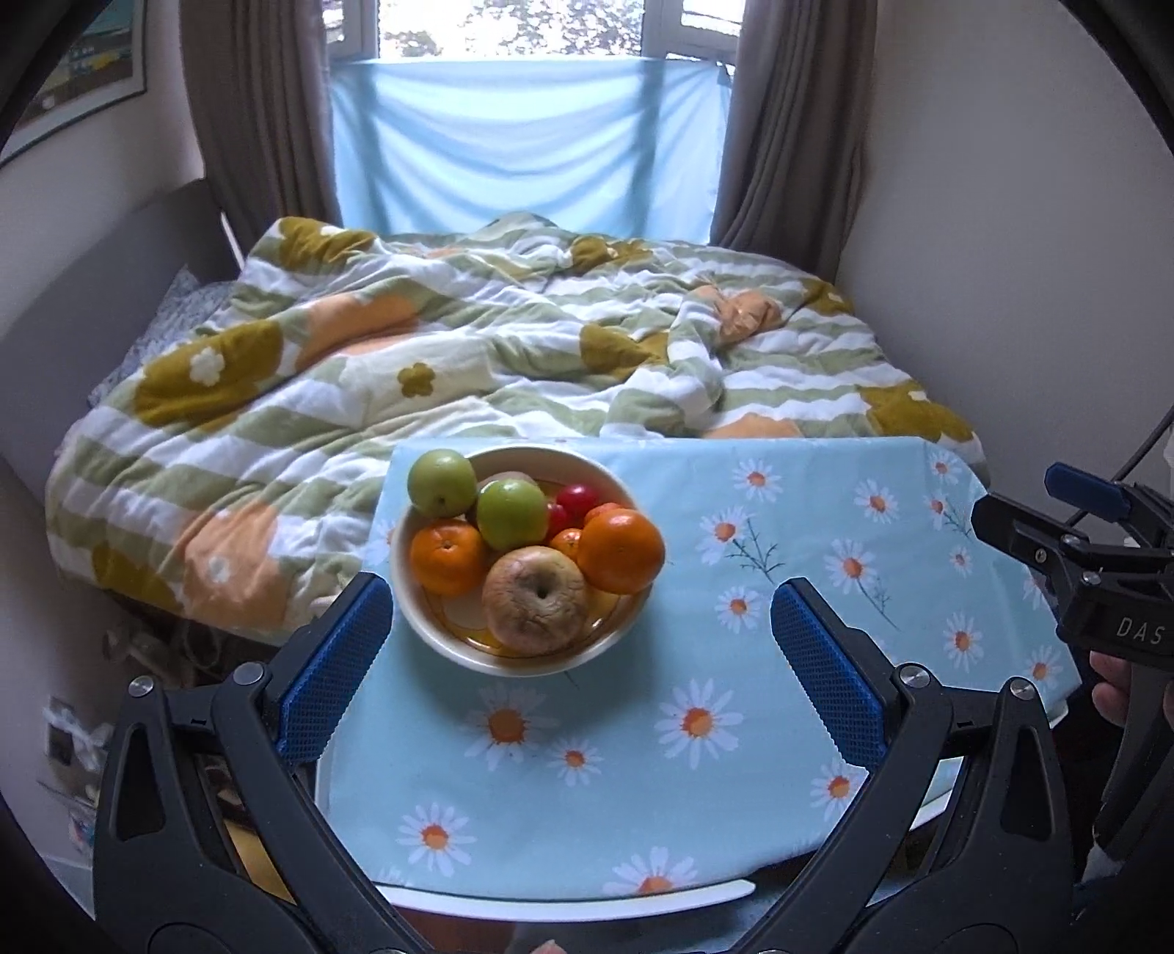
To fit around the brown wrinkled apple near x=536, y=591, the fingers should spread 2.6 inches.
The distance of the green apple near x=442, y=481 from the brown wrinkled apple near x=536, y=591 is about 4.2 inches.
The brown wrinkled apple near x=536, y=591 lies at roughly 10.9 inches from the camera.
